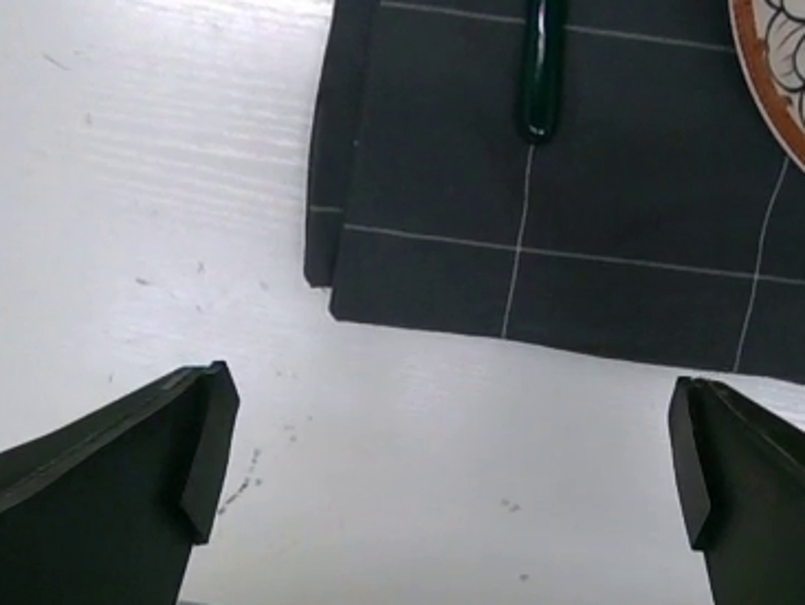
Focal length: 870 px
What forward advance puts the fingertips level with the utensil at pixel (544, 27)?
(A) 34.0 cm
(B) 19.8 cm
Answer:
B
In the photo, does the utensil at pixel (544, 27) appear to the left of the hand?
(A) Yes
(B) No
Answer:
B
